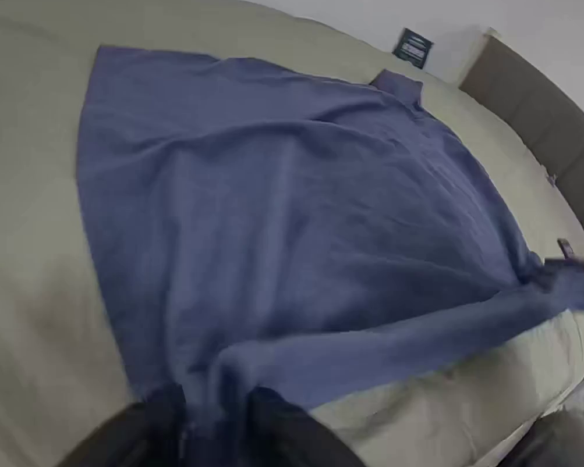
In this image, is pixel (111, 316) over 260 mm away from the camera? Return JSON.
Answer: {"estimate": false}
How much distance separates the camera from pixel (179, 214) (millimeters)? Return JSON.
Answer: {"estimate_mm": 222}
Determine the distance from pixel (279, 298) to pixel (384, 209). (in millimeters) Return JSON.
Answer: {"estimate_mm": 171}
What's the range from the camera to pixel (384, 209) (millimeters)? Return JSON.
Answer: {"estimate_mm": 336}
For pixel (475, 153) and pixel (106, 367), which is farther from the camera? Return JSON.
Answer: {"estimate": "pixel (475, 153)"}
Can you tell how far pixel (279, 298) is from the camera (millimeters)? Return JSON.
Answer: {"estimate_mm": 218}
